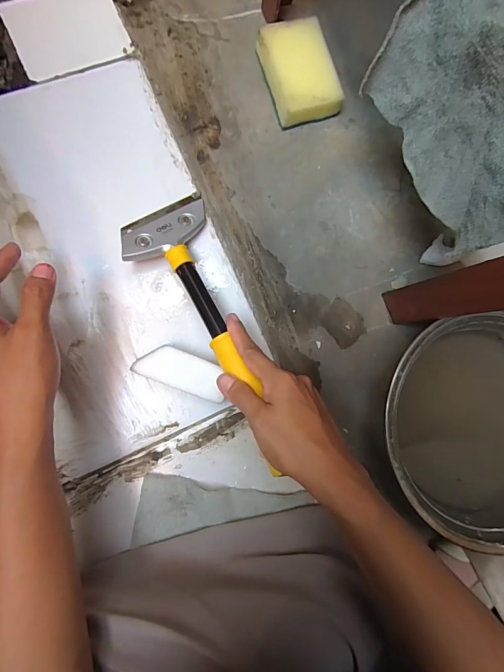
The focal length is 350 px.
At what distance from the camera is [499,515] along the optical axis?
36.1 centimetres

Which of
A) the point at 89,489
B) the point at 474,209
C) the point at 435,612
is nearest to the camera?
the point at 435,612

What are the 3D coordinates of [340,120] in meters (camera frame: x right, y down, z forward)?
(0.105, -0.255, 0.420)

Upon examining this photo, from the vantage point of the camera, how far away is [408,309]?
1.245 feet

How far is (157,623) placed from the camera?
0.274 metres

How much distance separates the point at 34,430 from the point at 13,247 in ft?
0.498

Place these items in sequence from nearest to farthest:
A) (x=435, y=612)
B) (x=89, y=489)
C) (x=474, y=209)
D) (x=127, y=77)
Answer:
(x=435, y=612) → (x=474, y=209) → (x=89, y=489) → (x=127, y=77)

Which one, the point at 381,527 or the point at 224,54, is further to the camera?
the point at 224,54

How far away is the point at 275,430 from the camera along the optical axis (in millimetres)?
267

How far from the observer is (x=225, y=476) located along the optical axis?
14.94 inches

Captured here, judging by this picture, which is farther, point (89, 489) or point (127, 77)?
point (127, 77)

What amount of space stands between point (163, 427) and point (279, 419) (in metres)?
0.157

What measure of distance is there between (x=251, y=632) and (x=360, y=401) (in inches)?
9.39

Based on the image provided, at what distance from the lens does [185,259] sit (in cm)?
35.3

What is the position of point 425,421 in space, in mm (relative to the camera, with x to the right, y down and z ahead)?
(200, 99, 408)

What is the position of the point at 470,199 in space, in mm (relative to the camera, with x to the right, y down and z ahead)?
(160, -100, 259)

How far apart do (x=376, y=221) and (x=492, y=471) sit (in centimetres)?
30.4

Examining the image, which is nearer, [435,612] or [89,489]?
[435,612]

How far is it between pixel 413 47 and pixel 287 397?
26.3 cm

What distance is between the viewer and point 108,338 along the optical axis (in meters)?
0.370

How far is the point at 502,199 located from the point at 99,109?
0.395 meters

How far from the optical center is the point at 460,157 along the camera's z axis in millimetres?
246

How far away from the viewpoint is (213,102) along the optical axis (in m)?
0.404
